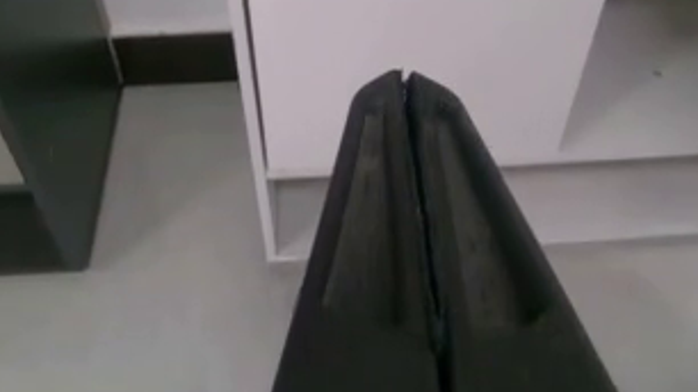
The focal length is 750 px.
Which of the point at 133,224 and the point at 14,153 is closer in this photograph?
the point at 14,153

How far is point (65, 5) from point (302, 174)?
27.2cm

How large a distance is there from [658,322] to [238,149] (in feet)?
1.451

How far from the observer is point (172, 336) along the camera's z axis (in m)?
0.667

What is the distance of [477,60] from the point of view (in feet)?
1.732

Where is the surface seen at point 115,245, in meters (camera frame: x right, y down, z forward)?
(-0.228, 0.047, 0.721)

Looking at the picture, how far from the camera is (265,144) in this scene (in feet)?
1.907

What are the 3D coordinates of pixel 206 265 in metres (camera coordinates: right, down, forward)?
(-0.137, 0.065, 0.710)

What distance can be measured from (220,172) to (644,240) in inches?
16.96

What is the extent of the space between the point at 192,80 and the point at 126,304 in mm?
284

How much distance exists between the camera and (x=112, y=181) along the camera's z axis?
759 millimetres

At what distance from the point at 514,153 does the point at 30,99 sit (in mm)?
390

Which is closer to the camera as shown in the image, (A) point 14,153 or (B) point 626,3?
(A) point 14,153

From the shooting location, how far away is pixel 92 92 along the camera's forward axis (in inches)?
28.69

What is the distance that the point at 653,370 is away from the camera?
0.656 meters

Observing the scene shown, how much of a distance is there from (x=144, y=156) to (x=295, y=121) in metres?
0.281

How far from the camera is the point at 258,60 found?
50.9 centimetres

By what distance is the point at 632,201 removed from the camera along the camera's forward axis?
0.732 m

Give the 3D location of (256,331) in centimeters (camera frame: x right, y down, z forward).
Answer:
(-8.4, 12.0, 67.3)

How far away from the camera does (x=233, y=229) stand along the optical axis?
0.735 meters
